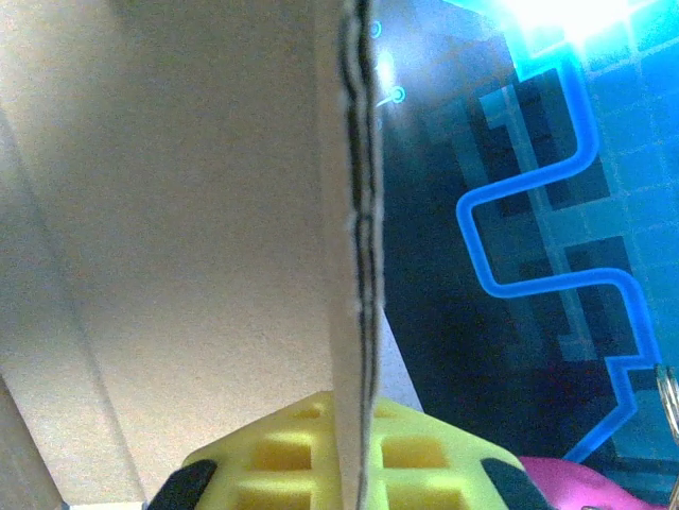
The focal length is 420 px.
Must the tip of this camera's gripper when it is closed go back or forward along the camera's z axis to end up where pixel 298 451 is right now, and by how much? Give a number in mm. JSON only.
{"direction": "back", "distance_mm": 20}

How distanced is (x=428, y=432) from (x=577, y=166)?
407 millimetres

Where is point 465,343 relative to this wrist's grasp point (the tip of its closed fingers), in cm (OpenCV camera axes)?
(15.7, 7.3, 43.6)

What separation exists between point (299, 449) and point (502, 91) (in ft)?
1.389

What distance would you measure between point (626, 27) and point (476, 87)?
12.7 cm

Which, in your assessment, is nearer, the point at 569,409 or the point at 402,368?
the point at 569,409

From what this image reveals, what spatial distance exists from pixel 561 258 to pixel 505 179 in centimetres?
10.3

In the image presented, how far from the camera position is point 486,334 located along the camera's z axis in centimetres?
50.9

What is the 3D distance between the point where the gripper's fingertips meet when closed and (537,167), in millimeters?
398

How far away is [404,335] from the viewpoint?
0.572m

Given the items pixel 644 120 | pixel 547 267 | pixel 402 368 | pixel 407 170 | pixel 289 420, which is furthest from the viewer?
pixel 402 368

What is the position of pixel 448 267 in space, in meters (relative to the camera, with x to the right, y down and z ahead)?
(0.130, 0.010, 0.503)

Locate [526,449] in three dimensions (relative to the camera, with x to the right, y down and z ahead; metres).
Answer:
(0.243, 0.249, 0.539)

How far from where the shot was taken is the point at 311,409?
0.082 metres

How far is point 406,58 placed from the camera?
0.443m

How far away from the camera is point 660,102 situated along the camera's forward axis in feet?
1.148

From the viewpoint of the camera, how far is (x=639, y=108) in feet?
1.176

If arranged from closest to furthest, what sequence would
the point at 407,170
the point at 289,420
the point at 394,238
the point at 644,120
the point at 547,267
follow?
the point at 289,420
the point at 644,120
the point at 547,267
the point at 407,170
the point at 394,238

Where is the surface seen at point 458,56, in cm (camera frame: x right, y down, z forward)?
(11.9, -20.4, 41.6)

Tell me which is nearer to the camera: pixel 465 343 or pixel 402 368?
pixel 465 343

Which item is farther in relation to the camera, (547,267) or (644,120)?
(547,267)

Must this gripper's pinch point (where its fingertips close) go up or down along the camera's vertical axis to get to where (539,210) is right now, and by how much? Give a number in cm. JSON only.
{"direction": "up", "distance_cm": 8.5}

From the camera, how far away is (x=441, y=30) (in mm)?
415

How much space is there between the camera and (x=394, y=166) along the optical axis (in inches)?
19.40

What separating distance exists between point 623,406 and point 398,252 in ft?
0.999

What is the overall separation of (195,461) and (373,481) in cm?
2.7

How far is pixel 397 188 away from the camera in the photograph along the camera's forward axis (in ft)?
1.644
